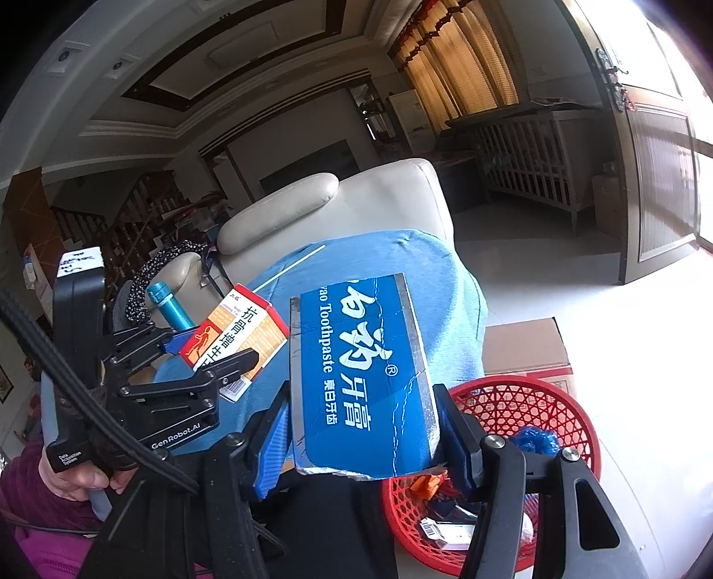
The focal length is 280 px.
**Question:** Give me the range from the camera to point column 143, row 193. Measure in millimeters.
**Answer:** 3033

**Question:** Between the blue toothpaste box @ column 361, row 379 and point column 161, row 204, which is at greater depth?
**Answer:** point column 161, row 204

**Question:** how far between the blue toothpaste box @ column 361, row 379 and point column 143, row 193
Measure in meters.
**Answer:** 4.971

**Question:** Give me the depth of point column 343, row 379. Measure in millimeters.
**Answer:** 103

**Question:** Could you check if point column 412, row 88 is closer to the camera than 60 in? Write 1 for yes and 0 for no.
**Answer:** 0

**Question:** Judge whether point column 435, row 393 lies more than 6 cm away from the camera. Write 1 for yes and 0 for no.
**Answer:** 1

